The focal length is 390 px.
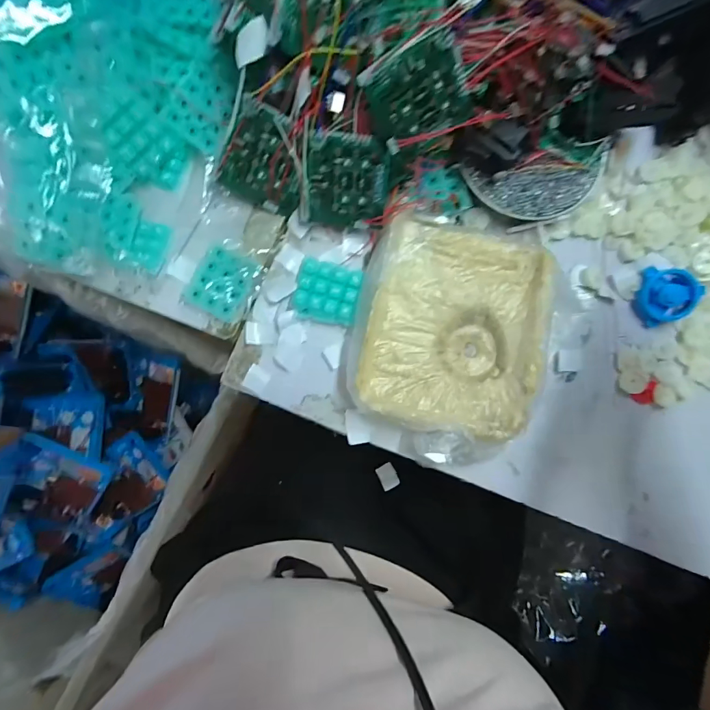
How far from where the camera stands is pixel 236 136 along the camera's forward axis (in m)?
0.32

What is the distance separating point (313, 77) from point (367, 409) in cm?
25.7

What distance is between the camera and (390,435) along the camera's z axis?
364 mm

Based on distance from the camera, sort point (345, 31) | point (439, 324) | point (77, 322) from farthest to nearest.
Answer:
point (77, 322)
point (439, 324)
point (345, 31)

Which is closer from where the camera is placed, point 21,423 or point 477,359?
point 477,359

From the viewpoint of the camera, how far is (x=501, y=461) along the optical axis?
0.36 meters

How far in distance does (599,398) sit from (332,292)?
27.1 cm

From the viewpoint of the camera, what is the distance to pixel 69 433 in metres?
0.65

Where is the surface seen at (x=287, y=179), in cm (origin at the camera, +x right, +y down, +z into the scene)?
(-5.7, -15.0, 33.6)

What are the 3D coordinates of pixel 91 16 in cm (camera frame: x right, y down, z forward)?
(-20.8, -26.7, 31.0)

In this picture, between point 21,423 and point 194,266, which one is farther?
point 21,423

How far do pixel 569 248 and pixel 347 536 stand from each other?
373mm

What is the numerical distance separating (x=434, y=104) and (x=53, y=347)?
2.505ft

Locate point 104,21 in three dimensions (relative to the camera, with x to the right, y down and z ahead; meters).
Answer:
(-0.198, -0.264, 0.312)

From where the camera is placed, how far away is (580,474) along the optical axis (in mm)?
368

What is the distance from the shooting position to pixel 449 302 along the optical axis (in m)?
0.35

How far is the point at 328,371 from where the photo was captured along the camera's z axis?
0.36 m

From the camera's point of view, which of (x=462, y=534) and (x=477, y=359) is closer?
(x=477, y=359)

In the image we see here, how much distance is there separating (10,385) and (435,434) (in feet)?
2.38

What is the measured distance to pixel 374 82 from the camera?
0.28 m

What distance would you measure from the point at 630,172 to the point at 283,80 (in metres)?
0.34

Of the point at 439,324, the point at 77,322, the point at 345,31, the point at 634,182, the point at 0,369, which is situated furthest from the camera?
the point at 77,322

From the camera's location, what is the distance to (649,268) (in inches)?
14.47
